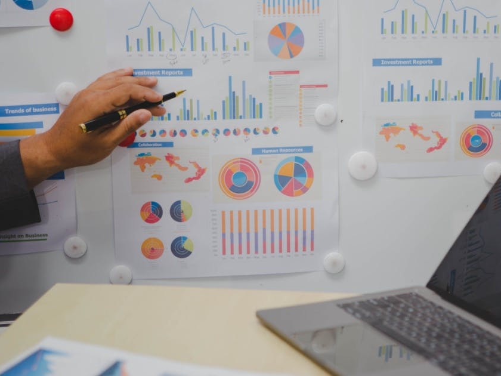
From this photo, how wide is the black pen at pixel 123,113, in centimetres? It's about 1.0 cm across.
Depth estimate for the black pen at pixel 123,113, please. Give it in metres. About 1.223 m.
